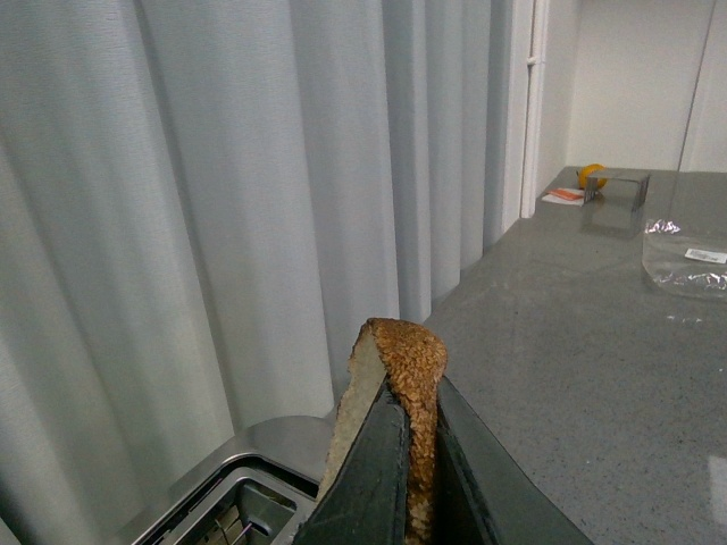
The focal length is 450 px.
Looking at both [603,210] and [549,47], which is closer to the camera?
[549,47]

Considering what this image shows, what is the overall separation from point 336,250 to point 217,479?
1.029ft

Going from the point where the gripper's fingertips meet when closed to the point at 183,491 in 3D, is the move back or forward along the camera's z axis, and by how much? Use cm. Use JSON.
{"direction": "forward", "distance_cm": 14.9}

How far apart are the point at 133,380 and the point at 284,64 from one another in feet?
0.927

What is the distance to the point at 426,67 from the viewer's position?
54.2 cm

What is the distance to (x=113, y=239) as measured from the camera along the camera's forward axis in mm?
313

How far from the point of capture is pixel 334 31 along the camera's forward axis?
0.432 meters

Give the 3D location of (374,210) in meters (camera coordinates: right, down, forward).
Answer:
(0.012, -0.077, 0.516)

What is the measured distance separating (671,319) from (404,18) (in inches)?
20.78

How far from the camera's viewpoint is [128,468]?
40.4 centimetres

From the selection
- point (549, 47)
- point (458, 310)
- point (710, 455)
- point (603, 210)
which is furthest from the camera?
point (603, 210)

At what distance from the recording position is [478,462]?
6.9cm

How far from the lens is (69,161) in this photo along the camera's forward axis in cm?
29.7

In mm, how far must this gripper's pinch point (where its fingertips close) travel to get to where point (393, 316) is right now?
474

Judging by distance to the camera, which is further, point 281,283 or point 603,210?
point 603,210

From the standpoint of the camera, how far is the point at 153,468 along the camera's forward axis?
0.401m

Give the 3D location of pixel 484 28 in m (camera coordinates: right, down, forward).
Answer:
(0.182, -0.377, 0.678)

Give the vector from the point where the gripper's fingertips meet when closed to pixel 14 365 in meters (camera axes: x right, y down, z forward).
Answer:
(-0.204, 0.026, 0.151)

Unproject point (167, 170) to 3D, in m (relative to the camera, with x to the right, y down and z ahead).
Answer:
(-0.135, -0.074, 0.310)

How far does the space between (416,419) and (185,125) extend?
36.6 cm

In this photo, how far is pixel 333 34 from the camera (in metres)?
0.432

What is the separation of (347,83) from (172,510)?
39.7 centimetres

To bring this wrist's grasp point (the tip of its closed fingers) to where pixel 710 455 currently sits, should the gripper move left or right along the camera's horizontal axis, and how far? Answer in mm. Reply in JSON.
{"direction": "right", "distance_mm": 313}

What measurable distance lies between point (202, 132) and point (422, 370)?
1.144 ft

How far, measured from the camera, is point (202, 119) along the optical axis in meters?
0.370

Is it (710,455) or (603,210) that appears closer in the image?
(710,455)

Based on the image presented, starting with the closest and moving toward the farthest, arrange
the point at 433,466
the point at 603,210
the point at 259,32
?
the point at 433,466 < the point at 259,32 < the point at 603,210
